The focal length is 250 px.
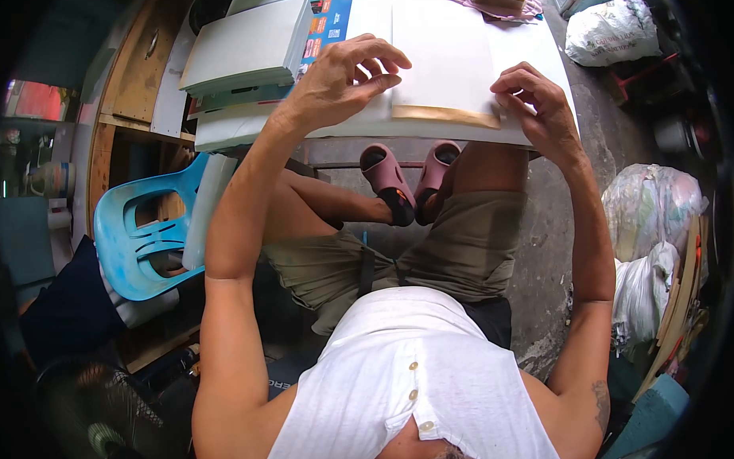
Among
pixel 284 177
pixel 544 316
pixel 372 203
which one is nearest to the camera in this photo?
pixel 284 177

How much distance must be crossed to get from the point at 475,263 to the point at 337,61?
1.263 ft

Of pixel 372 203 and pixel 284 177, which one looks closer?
pixel 284 177

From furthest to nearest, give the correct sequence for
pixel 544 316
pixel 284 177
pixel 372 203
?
pixel 544 316 > pixel 372 203 > pixel 284 177

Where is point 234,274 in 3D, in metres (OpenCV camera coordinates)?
(-0.166, 0.059, 0.271)

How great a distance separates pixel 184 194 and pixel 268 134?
2.302ft

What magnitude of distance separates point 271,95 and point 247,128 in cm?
5.9

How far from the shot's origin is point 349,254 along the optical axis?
0.532 metres

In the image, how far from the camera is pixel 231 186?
238 mm

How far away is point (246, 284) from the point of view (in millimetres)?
300

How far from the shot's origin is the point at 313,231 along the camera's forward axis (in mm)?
517

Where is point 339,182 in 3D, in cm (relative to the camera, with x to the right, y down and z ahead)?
(-12.1, -20.5, 105.5)

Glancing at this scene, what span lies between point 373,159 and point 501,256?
1.597 ft

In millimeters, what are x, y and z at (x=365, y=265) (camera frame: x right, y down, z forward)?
(-2, 71, 485)

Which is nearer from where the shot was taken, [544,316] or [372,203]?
[372,203]

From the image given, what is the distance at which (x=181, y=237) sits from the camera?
0.657 metres

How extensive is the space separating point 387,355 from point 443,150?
1.960 ft

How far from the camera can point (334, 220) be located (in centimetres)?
57.1

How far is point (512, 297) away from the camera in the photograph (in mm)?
1014

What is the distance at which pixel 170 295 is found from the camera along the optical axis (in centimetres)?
70.1

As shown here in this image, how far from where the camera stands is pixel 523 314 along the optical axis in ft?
3.371

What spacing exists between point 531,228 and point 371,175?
806 millimetres

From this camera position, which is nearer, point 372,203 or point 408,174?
point 372,203
